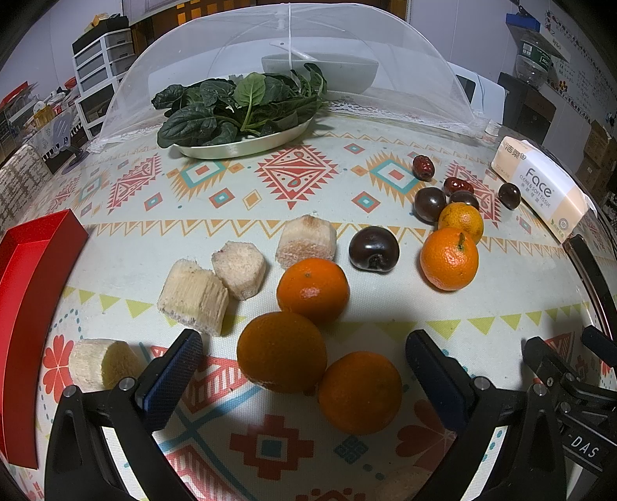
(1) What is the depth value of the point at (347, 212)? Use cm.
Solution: I'd estimate 16.9 cm.
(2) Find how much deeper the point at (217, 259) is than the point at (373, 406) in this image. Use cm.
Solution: My estimate is 5.0 cm.
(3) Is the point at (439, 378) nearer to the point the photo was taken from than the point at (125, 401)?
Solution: no
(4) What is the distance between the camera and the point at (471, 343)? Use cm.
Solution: About 10.8 cm.
